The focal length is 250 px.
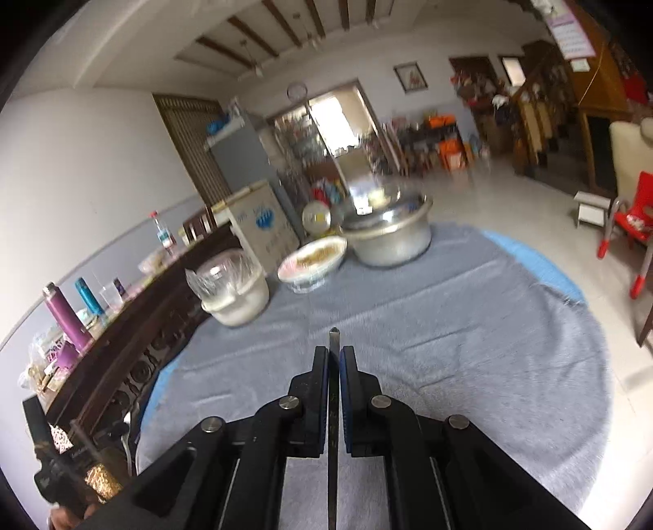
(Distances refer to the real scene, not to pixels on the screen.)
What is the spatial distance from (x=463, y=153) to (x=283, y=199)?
113.52 inches

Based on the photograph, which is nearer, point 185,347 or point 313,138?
point 185,347

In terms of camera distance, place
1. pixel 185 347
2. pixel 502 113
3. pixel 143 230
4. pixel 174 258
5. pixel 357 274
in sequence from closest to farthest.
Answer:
pixel 357 274, pixel 185 347, pixel 174 258, pixel 143 230, pixel 502 113

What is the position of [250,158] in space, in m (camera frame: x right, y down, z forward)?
(-0.954, -1.527, 2.585)

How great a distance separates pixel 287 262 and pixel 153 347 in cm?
44.9

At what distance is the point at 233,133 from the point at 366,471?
10.546 ft

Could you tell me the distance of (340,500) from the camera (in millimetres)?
184

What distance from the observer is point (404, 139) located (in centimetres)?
351.9

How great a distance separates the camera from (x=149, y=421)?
381 mm

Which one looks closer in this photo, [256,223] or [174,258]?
[174,258]

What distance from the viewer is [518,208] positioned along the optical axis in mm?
1606

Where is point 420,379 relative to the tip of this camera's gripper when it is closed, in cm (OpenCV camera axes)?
(10.6, 7.4, 14.3)

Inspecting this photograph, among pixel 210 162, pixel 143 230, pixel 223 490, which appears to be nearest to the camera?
pixel 223 490

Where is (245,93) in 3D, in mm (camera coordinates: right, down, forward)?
(-1559, -3571, 3376)

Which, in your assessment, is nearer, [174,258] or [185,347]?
[185,347]

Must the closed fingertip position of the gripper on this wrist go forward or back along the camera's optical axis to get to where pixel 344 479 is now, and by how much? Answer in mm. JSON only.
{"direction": "forward", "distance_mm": 75}

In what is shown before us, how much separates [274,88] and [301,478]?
509.9 cm

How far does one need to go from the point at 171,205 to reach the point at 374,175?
12.297 feet

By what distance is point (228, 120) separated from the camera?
238.7 cm

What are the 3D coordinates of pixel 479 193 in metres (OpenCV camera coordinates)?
(1.554, -0.984, 2.154)

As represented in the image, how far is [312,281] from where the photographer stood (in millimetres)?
576

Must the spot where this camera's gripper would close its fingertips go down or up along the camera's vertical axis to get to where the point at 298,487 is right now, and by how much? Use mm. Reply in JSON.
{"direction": "down", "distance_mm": 184}

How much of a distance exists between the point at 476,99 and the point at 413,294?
5009 mm

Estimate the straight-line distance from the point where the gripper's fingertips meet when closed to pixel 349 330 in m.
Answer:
0.279

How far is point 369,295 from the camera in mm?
462

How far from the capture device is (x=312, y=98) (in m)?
3.543

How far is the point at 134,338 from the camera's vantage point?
475 mm
